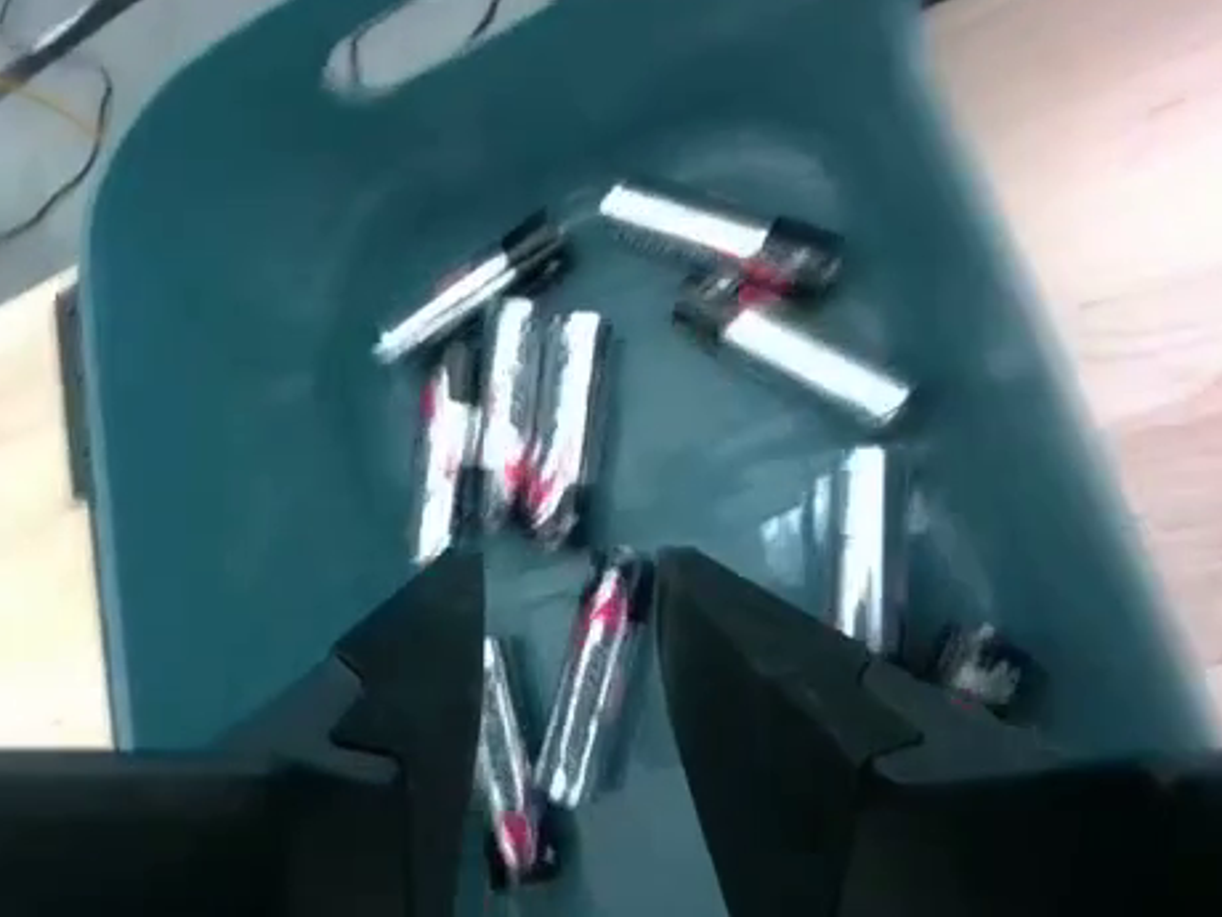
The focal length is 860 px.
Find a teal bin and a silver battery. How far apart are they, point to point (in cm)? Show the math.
Teal bin: at (715, 78), depth ≈ 16.9 cm
Silver battery: at (516, 336), depth ≈ 18.9 cm
Gap in the image plane ≈ 6.2 cm
Depth gap = 18.9 - 16.9 = 2.0 cm
Straight-line distance = √(gap in the image plane² + depth gap²) = √(6.2² + 2.0²) = 6.5 cm
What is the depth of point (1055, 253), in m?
0.163
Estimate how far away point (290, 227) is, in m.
0.181
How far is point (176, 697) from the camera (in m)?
0.138
